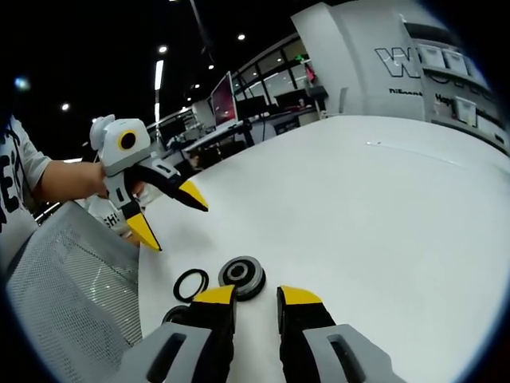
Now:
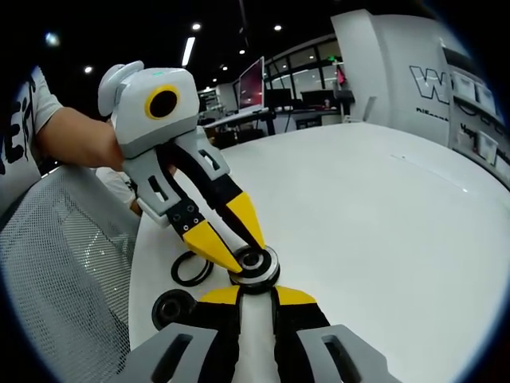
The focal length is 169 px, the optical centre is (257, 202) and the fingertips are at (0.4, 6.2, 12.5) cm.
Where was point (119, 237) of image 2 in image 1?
[123, 268]
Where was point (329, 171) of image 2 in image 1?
[306, 172]
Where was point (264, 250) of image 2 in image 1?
[249, 260]
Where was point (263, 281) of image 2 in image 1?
[249, 289]
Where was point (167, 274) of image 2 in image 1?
[170, 294]
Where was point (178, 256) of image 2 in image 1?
[178, 277]
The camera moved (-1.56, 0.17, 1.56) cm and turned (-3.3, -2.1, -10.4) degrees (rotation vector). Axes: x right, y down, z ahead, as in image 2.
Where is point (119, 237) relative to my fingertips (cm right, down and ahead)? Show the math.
In image 1: (123, 268)
Lens distortion: too large to triangulate
Depth by eye ~ 19.6 cm
Right of the camera ~ -21.6 cm
Down from the camera ~ 5.5 cm
Offset = (right, down, depth) - fingertips = (-21.6, 5.5, 19.6) - (0.4, 6.2, 12.5) = (-22.0, -0.7, 7.1) cm
If I closed now, would that point be between the fingertips? no
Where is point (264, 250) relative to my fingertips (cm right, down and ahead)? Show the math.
In image 1: (249, 260)
Lens distortion: small
Without the rotation = (249, 260) rotated by (3.3, 2.1, 10.4) degrees = (246, 247)
Disparity in x = 246 - 264 = -18 px
Pixels from centre = 246 - 257 = -11 px
Depth = (focal length * move right - pixels from centre * move ahead) / disparity = (169 * (-1.56) - (-11) * 1.56) / (-18) = (-263.64 - (-17.16)) / (-18) = -246.48 / (-18) = 13.7 cm
Right of the camera ~ 0.7 cm
Down from the camera ~ 4.0 cm
Offset = (right, down, depth) - fingertips = (0.7, 4.0, 13.7) - (0.4, 6.2, 12.5) = (0.3, -2.2, 1.2) cm
If I closed now, would that point be between the fingertips? no
